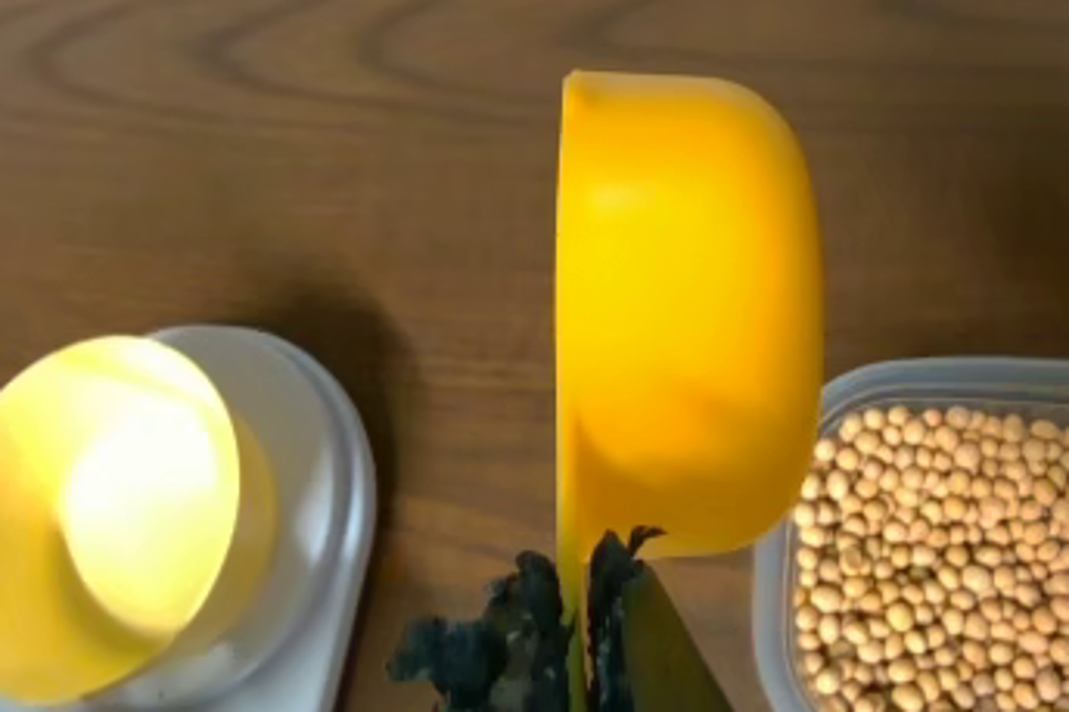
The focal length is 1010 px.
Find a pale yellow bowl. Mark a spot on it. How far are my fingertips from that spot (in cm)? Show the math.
Where the fingertips would meet: at (544, 661), depth: about 9.5 cm
Pale yellow bowl: at (104, 499), depth: about 37.1 cm
Ahead = object depth - fingertip depth = 37.1 - 9.5 = 27.6 cm
Right of the fingertips: about -16.3 cm
Down from the fingertips: about 4.2 cm
Straight-line distance = sqrt(ahead^2 + right^2 + down^2) = sqrt(27.6^2 + (-16.3)^2 + 4.2^2) = 32.3 cm
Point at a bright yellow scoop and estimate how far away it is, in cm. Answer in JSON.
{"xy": [691, 284], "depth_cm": 9.7}
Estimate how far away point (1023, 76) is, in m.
0.390
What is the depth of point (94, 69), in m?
0.529
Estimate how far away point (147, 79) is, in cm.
51.5
